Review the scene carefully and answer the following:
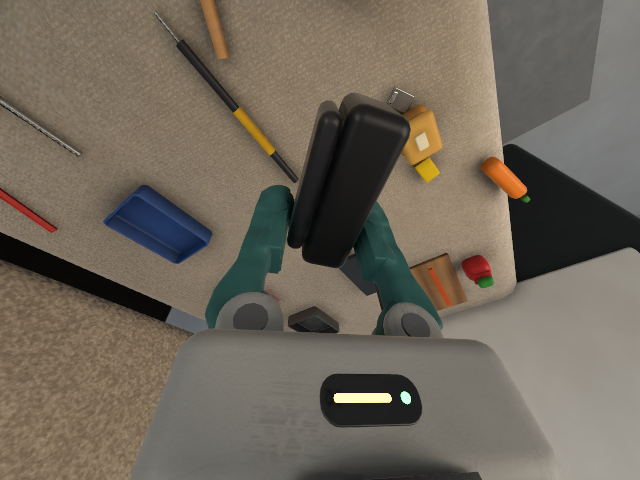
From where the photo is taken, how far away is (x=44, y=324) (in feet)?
1.301

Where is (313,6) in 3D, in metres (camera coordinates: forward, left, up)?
(0.212, 0.006, 0.215)

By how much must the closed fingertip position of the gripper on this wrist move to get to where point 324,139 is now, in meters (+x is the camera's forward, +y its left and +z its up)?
(-0.047, -0.001, 0.017)

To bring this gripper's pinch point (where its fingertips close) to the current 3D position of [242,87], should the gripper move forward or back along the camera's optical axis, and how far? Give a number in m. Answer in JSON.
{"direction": "forward", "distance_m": 0.130}

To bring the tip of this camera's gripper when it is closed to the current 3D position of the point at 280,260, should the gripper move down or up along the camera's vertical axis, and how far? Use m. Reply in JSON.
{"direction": "down", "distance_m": 0.024}

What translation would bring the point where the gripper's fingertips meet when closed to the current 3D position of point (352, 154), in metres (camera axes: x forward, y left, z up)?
(-0.047, -0.010, 0.012)

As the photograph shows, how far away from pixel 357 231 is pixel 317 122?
0.044m

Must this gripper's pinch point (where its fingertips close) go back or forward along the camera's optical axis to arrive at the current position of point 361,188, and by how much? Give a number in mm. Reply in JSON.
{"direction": "back", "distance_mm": 39}

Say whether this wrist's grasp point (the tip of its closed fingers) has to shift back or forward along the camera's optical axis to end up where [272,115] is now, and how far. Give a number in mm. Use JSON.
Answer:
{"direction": "forward", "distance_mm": 151}

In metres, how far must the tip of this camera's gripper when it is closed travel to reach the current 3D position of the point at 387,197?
0.266

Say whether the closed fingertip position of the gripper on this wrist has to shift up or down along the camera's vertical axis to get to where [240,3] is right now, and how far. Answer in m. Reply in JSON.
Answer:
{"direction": "up", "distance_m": 0.199}

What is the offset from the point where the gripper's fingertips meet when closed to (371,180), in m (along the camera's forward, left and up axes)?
(-0.041, -0.018, 0.006)

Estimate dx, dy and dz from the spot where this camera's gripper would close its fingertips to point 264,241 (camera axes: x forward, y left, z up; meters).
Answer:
(-0.036, 0.021, -0.016)

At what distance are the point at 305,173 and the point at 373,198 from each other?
0.089ft

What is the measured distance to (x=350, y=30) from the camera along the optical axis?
0.224 metres

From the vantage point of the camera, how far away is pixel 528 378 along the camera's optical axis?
1.593 ft

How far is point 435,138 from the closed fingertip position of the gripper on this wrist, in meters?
0.218

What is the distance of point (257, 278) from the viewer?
0.076 m

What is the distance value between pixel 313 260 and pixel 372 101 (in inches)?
2.62

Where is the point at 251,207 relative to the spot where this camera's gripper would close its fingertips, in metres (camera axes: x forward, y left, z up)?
(0.240, 0.109, 0.036)
